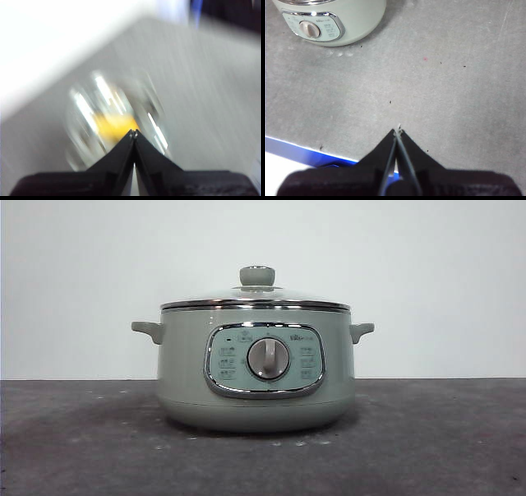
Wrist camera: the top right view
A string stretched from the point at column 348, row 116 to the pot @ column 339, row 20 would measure 7.5 inches.
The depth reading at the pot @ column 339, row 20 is 14.0 inches.
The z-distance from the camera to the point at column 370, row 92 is 15.8 inches.
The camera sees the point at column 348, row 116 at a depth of 15.0 inches.
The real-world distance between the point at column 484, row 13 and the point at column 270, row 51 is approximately 21.4 inches.
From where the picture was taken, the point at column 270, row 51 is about 17.9 inches away.
